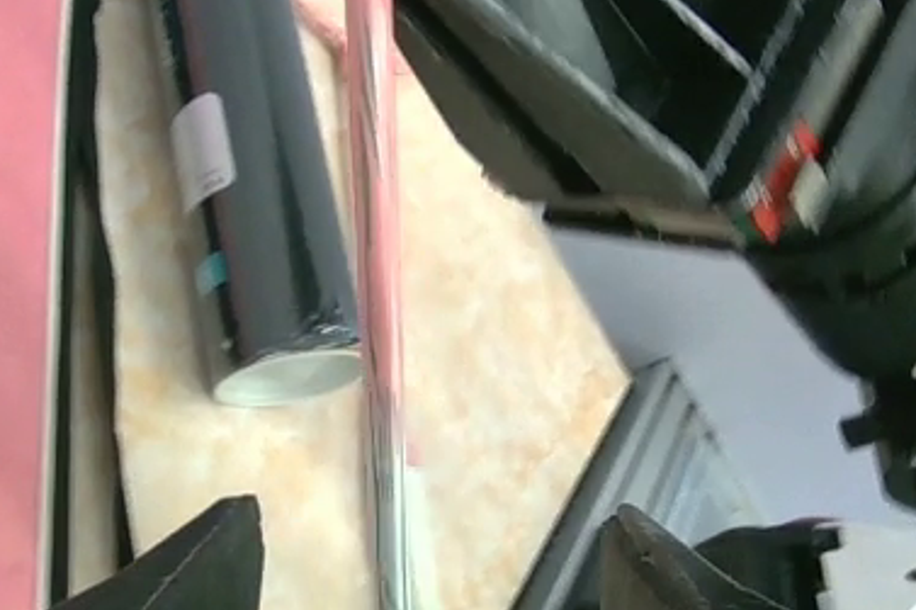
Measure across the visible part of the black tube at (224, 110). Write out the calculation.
True size ≈ 6.0 cm
Endpoints: (173, 118), (313, 98)
Size in the image = sqrt((313 - 173)^2 + (118 - 98)^2) = 141 px
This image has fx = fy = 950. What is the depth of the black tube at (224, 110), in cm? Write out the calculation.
Depth = focal length * true size / size in the image = 950 * 6.0 / 141 = 40.4 cm
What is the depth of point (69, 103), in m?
0.371
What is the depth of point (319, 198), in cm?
39.9
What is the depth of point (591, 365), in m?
0.673
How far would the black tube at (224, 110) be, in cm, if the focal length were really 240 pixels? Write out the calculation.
Depth = focal length * true size / size in the image = 240 * 6.0 / 141 = 10.2 cm
